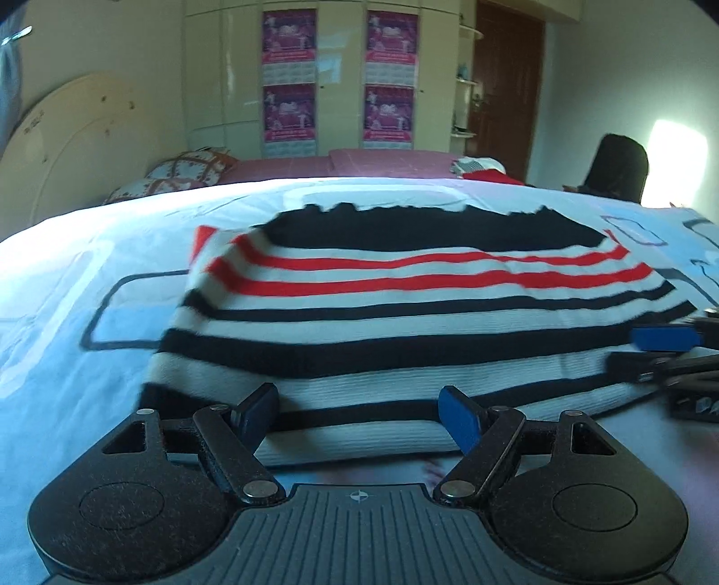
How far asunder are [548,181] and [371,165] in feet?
8.456

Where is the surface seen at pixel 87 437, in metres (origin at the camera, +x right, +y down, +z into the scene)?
(-0.153, 0.069, 0.136)

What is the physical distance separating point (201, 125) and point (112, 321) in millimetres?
2608

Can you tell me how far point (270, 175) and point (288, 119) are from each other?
100.5 cm

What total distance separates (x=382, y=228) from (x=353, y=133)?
2.476 metres

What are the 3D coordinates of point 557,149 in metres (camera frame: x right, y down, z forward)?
(2.068, -1.723, 2.790)

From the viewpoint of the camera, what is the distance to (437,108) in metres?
2.357

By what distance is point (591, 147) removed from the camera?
2.325 m

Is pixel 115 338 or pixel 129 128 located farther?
pixel 129 128

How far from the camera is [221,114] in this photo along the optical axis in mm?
2099

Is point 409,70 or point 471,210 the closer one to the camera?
point 471,210

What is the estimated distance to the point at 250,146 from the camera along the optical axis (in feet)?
7.601

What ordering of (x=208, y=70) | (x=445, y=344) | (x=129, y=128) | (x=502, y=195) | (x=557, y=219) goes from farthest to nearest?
(x=208, y=70), (x=129, y=128), (x=502, y=195), (x=557, y=219), (x=445, y=344)

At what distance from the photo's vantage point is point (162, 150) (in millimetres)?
1669

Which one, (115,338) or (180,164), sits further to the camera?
(180,164)

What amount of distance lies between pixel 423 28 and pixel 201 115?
6.054 ft

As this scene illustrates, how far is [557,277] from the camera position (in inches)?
10.29

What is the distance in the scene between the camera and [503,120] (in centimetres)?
288.9

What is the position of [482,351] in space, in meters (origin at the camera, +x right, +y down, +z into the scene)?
(0.071, 0.021, 0.186)

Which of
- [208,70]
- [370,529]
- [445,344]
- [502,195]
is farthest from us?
[208,70]

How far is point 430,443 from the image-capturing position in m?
0.148

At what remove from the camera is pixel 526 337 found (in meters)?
0.195

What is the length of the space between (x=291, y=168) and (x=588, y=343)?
180.7cm
